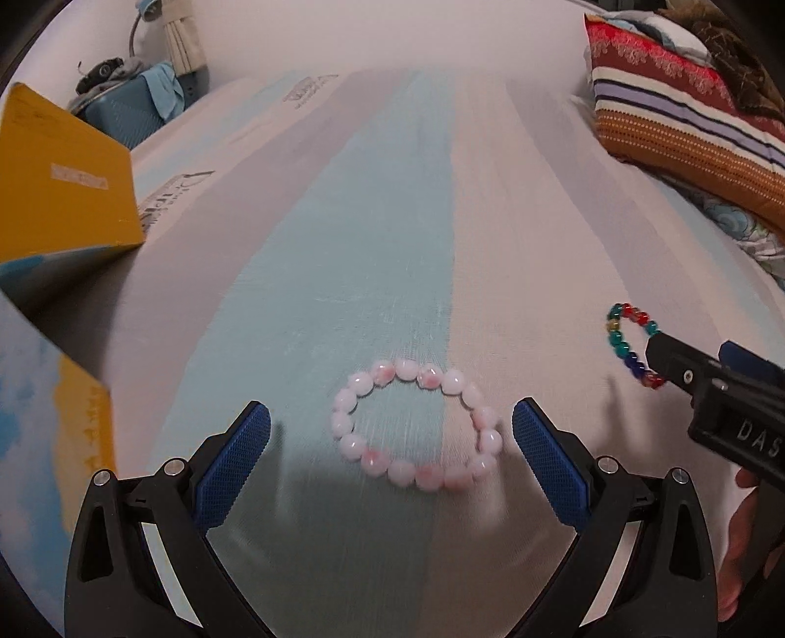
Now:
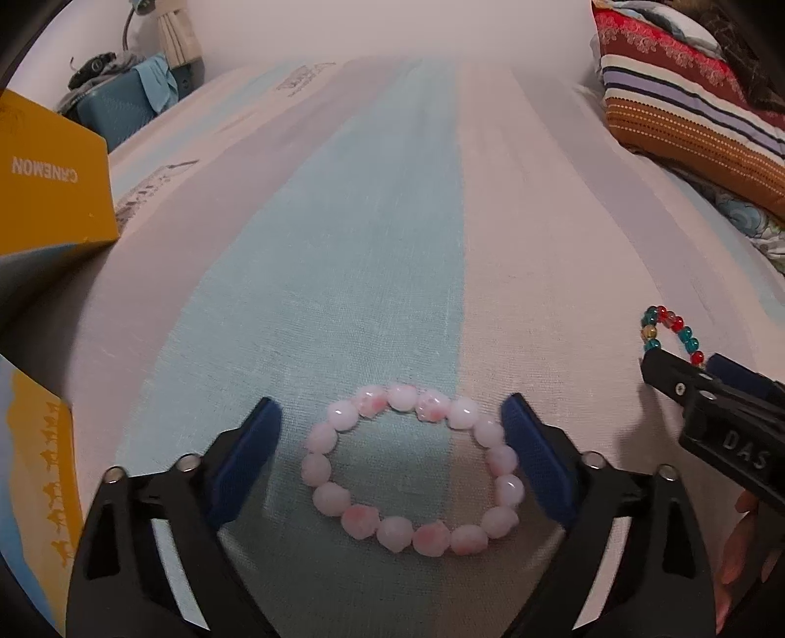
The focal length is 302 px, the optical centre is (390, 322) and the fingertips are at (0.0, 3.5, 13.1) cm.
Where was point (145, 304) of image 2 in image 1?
[181, 301]
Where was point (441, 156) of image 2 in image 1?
[437, 171]
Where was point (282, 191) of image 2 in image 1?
[298, 204]
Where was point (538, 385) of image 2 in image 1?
[514, 364]
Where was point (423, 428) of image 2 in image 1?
[422, 393]
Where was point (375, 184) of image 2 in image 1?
[379, 199]
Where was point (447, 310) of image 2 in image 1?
[439, 305]
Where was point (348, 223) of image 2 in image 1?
[357, 233]
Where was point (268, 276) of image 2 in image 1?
[292, 277]
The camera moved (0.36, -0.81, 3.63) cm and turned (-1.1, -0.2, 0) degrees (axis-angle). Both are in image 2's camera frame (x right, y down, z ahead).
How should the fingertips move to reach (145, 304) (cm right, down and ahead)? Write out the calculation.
In image 1: (181, 301)
Lens distortion: too large to triangulate
Depth ≈ 14.5 cm
Right of the camera ≈ -15.5 cm
Down from the camera ≈ -1.1 cm
Offset = (right, down, depth) - fingertips = (-15.5, -1.1, 14.5) - (0.0, 3.5, 13.1) = (-15.5, -4.6, 1.4) cm
Between the fingers? no
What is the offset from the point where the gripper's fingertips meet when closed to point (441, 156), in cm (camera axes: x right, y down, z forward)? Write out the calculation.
In image 1: (437, 171)
Lens distortion: too large to triangulate
Depth ≈ 25.8 cm
Right of the camera ≈ 4.9 cm
Down from the camera ≈ -16.1 cm
Offset = (right, down, depth) - fingertips = (4.9, -16.1, 25.8) - (0.0, 3.5, 13.1) = (4.9, -19.6, 12.7) cm
Between the fingers? no
